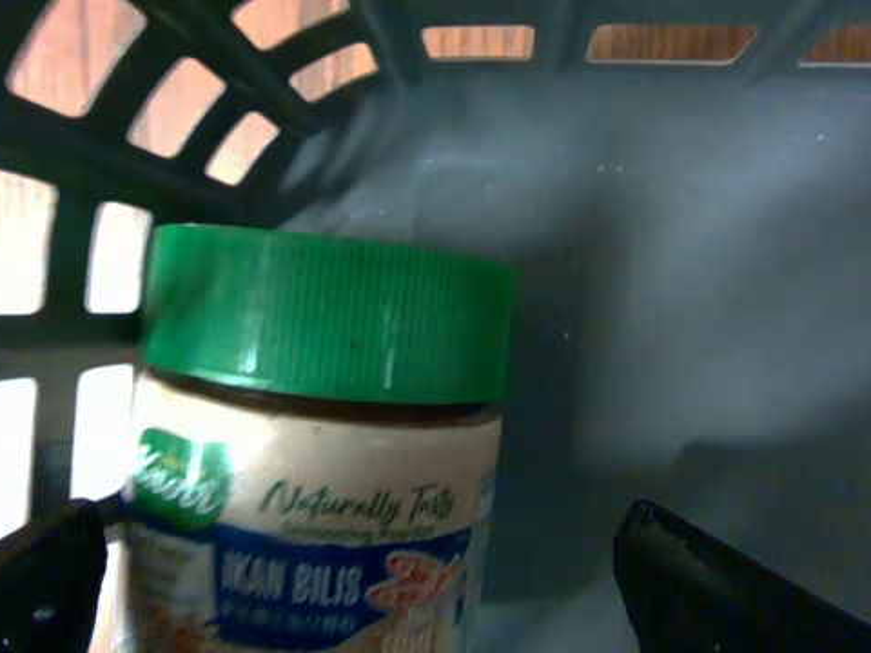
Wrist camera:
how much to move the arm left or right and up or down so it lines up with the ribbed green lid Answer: 0.3 inches left and 1.5 inches up
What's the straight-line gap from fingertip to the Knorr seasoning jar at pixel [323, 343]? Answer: 1.4 inches
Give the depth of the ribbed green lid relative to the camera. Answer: 3.2 inches
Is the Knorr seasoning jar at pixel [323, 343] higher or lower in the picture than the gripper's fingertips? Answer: higher
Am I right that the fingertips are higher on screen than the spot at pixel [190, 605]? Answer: yes
